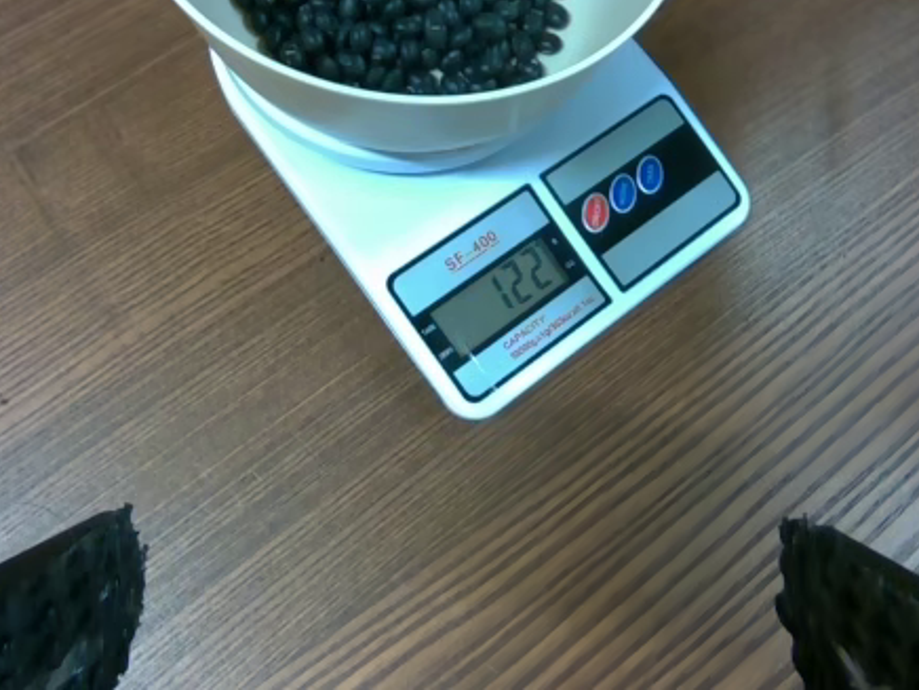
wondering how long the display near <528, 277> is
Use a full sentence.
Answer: The estimate for the length of the display near <528, 277> is 5 centimetres.
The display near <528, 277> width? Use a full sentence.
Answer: The span of the display near <528, 277> from edge to edge is 2 centimetres.
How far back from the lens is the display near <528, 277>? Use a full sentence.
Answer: The depth at the display near <528, 277> is 26 centimetres.
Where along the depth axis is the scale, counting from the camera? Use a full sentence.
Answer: From the viewpoint of this photo, the scale is 26 centimetres away.
